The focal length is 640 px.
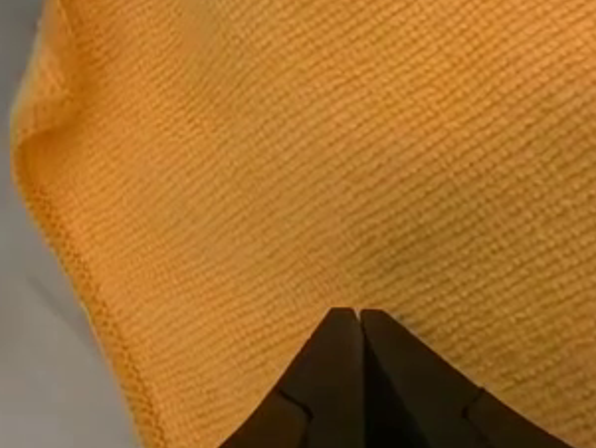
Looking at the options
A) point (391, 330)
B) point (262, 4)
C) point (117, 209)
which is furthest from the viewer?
point (117, 209)

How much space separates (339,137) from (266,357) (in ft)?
0.146

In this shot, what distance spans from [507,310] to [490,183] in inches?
0.81

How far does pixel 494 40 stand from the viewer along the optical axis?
10.3 cm

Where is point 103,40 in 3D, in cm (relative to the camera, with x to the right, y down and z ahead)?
(-4.4, -4.1, 14.5)

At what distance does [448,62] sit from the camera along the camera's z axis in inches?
4.20

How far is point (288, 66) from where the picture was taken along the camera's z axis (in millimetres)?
121

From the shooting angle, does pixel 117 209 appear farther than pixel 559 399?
Yes

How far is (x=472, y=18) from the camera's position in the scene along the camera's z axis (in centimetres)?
10.5

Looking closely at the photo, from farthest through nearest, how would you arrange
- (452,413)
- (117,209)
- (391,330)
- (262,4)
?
(117,209) > (262,4) > (391,330) > (452,413)

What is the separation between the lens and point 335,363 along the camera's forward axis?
8.2 cm

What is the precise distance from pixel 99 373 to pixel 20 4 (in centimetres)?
9.4

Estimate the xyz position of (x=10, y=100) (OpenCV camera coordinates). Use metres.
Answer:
(-0.074, -0.032, 0.165)

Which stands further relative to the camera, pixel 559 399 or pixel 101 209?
pixel 101 209

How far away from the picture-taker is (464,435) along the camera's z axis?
6.4 cm

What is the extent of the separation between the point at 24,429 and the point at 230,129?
0.322ft

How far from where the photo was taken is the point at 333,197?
4.60 inches

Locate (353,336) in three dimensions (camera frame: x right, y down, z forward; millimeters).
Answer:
(8, 16, 93)

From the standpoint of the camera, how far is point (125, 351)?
0.143m

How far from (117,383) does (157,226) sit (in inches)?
1.57

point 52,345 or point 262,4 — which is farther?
point 52,345

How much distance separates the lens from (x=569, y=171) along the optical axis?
97 millimetres

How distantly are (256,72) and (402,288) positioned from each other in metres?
0.050
